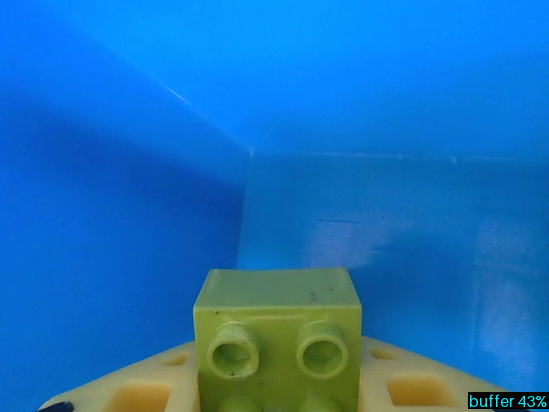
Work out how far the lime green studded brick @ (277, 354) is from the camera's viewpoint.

0.072 m

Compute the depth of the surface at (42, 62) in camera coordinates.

0.070 m

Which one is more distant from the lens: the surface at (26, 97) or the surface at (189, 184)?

The surface at (189, 184)

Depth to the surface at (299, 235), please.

0.142 m

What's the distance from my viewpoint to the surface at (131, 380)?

0.070 m

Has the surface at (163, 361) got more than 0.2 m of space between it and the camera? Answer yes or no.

No

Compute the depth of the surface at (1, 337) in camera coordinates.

0.069 m

